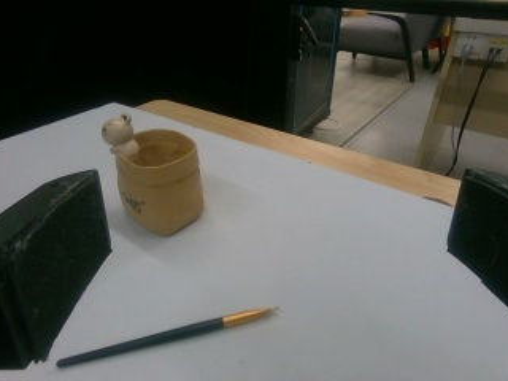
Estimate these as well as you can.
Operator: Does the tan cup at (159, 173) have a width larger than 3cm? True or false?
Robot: True
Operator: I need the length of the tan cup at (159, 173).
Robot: I'd say 10.2cm.
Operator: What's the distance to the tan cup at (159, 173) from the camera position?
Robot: The camera is 28.7cm from the tan cup at (159, 173).
